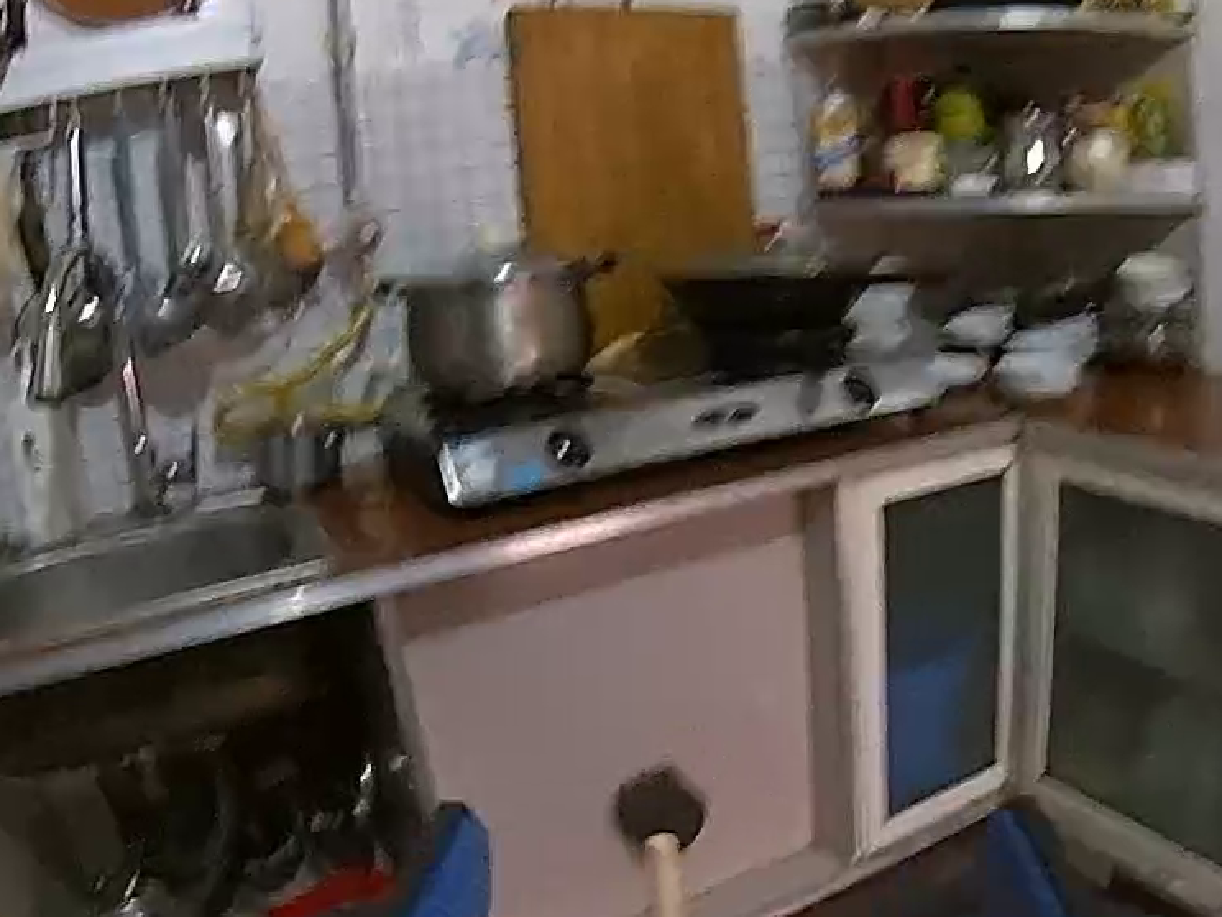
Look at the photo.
Edge to edge, how wide is the metal pot at column 500, row 326?
around 9.0 in
What's the depth to the metal pot at column 500, row 326?
around 46.6 in
